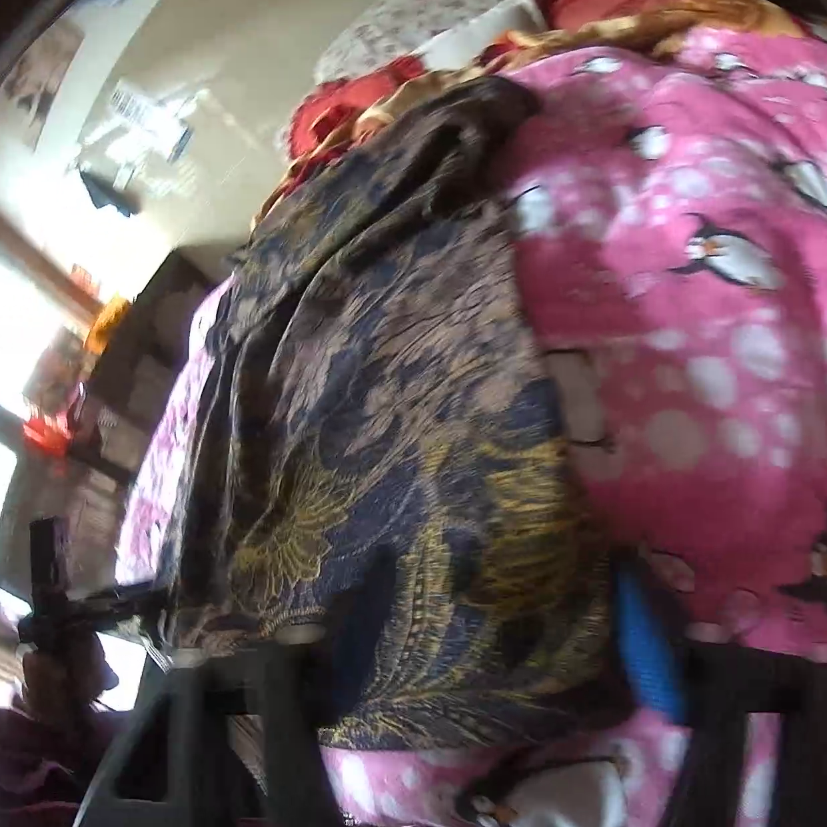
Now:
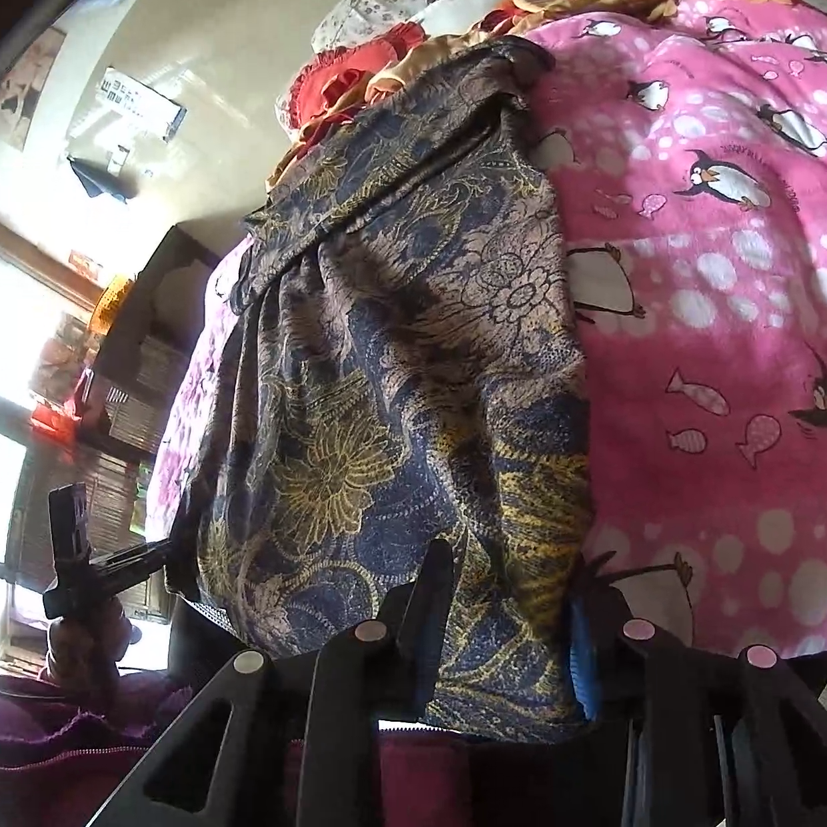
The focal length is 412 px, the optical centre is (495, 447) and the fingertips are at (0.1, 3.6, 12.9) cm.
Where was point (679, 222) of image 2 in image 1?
[670, 312]
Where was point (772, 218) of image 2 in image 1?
[783, 306]
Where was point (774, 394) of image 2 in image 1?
[765, 563]
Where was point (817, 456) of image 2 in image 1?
[802, 642]
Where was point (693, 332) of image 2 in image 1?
[674, 476]
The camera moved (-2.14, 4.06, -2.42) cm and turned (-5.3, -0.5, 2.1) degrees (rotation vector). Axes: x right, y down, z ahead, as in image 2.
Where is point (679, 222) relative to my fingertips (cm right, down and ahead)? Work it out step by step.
Match in image 1: (670, 312)
Lens distortion: too large to triangulate
Estimated depth ≈ 16.4 cm
Right of the camera ≈ 9.0 cm
Down from the camera ≈ -11.0 cm
Offset = (right, down, depth) − fingertips = (9.0, -11.0, 16.4) − (0.1, 3.6, 12.9) = (8.9, -14.6, 3.5) cm
Would closing now pinch that exact spot? no
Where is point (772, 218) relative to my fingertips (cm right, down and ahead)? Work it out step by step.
Match in image 1: (783, 306)
Lens distortion: too large to triangulate
Estimated depth ≈ 14.4 cm
Right of the camera ≈ 13.6 cm
Down from the camera ≈ -11.3 cm
Offset = (right, down, depth) − fingertips = (13.6, -11.3, 14.4) − (0.1, 3.6, 12.9) = (13.5, -14.9, 1.5) cm
Would closing now pinch that exact spot? no
